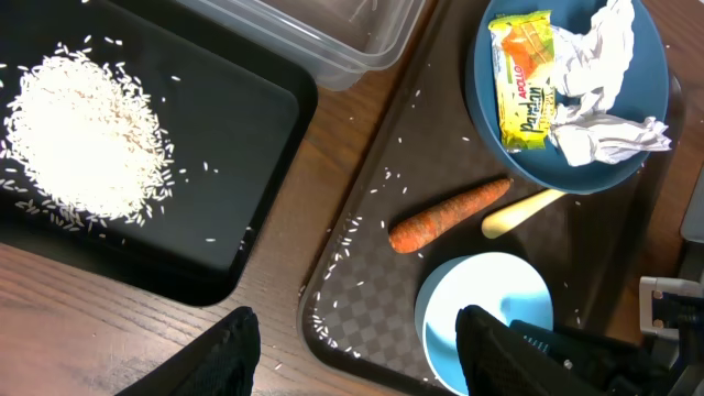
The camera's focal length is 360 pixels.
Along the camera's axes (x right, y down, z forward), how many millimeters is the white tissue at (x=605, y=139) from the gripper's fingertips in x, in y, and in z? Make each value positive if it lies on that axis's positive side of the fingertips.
(228, -87, 225)
